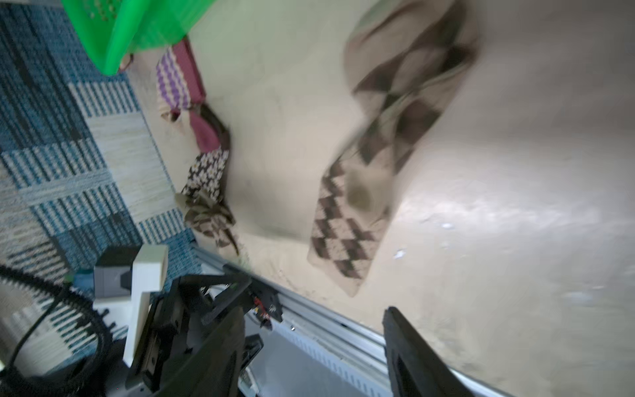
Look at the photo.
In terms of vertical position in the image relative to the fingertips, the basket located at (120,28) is further up.
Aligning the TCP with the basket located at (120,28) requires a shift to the left.
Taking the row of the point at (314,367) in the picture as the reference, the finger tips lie above it.
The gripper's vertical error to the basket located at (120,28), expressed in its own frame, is 12.2 cm up.
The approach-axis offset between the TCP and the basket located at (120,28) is 15.7 cm.
